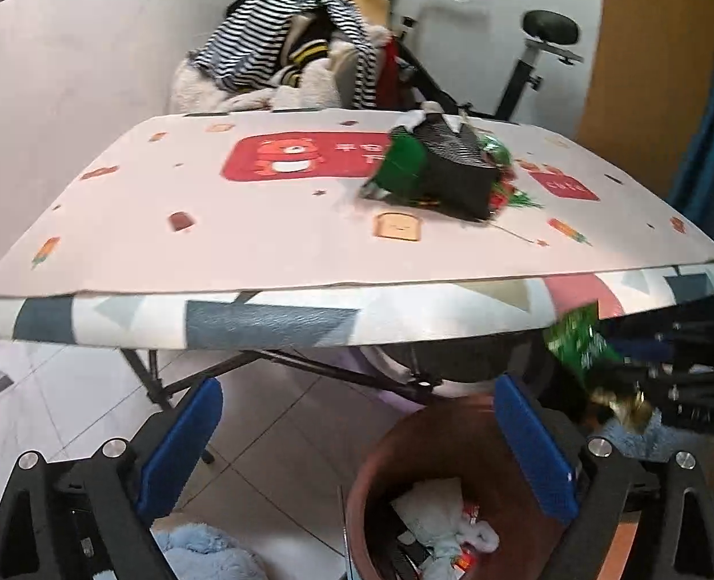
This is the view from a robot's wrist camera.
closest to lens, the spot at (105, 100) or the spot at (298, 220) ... The spot at (298, 220)
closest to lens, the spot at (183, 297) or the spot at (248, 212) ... The spot at (183, 297)
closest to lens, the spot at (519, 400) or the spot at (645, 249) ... The spot at (519, 400)
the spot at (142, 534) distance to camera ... 4.4 centimetres
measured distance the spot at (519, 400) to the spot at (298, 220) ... 25.2 centimetres
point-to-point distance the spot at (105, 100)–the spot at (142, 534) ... 119.0 centimetres
